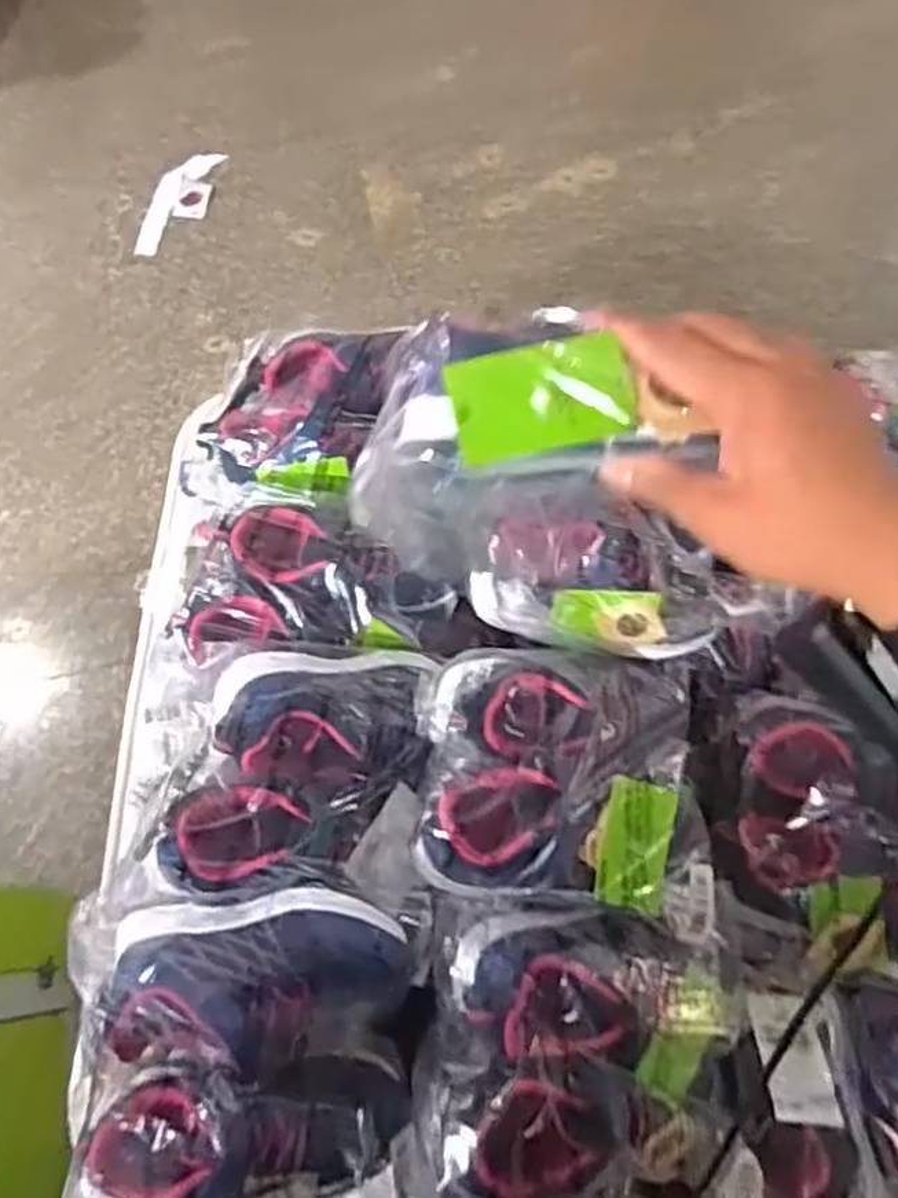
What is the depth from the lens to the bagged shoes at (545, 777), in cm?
60.8
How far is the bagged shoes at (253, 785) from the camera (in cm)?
58.3
